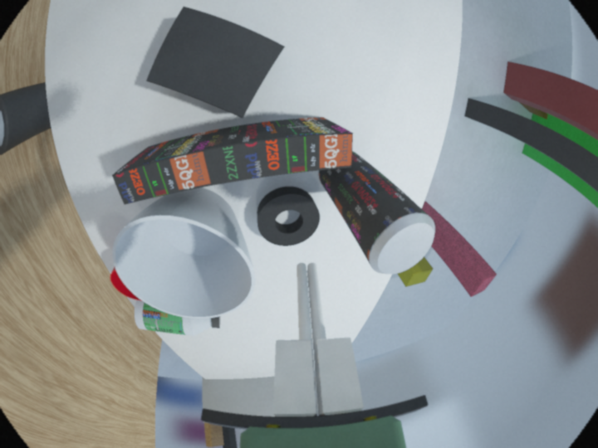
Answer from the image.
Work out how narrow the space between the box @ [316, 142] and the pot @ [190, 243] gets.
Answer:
about 10 millimetres
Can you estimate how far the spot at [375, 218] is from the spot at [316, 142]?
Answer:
about 63 millimetres
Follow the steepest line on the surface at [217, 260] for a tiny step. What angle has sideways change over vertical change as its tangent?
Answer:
about 15°
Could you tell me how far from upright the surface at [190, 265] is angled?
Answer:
about 15°
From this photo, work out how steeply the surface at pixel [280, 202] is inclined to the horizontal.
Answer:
about 0°
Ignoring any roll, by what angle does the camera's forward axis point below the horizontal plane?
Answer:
about 52°
